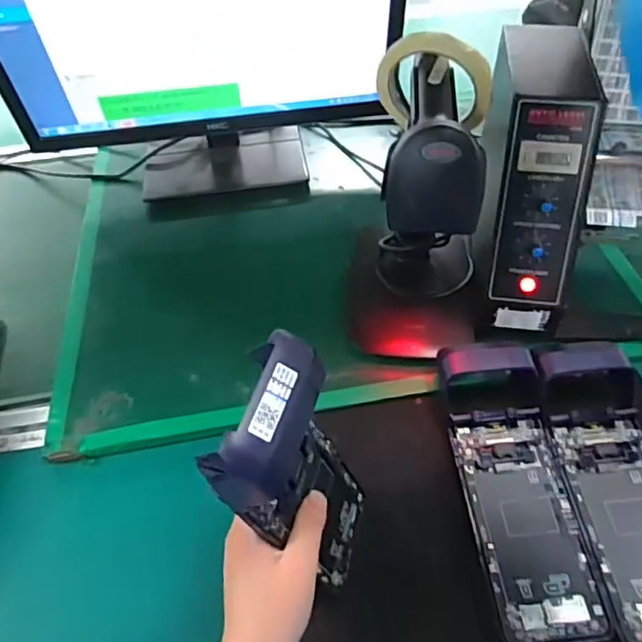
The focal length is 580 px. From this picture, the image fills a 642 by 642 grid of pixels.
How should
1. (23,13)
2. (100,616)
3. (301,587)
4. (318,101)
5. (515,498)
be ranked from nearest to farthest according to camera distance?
1. (301,587)
2. (515,498)
3. (23,13)
4. (318,101)
5. (100,616)

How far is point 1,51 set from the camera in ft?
1.867

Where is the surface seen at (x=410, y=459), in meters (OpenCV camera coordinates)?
(0.076, 0.114, 0.506)

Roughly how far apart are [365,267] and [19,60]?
42.2cm

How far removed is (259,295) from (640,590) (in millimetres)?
396

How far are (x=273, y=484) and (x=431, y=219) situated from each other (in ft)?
0.707

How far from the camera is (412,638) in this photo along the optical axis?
0.472m

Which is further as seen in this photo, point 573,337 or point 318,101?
point 318,101

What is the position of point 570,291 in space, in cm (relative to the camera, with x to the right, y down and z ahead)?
(23.2, -3.0, 53.3)

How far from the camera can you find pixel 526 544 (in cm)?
45.3

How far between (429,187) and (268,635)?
0.292 metres

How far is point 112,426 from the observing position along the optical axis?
531 millimetres

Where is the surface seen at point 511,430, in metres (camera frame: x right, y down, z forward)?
(0.164, 0.091, 0.508)

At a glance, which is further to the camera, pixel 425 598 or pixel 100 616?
pixel 100 616

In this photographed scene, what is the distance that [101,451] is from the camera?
20.72 inches

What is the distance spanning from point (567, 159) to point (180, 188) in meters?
0.480

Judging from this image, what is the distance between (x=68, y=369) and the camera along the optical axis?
0.565 meters

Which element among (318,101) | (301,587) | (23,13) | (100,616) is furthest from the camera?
(100,616)

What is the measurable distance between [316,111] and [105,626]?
41.50 inches

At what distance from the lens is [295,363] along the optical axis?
0.308 metres

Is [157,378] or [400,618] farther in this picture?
[157,378]

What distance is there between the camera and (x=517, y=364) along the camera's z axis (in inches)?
19.78

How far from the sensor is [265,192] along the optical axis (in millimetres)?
738
